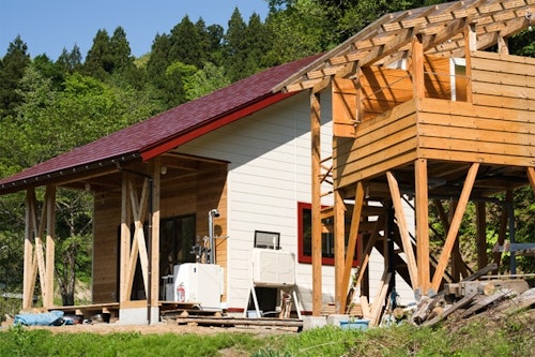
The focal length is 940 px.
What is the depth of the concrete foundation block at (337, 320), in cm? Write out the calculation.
Edge pixels: (326, 318), (350, 318)
Physical span ≈ 38.4 cm
Span in the image = 350 − 326 = 24 px
Depth = focal length × physical span / span in the image = 940 × 38.4 / 24 = 1504.0 cm
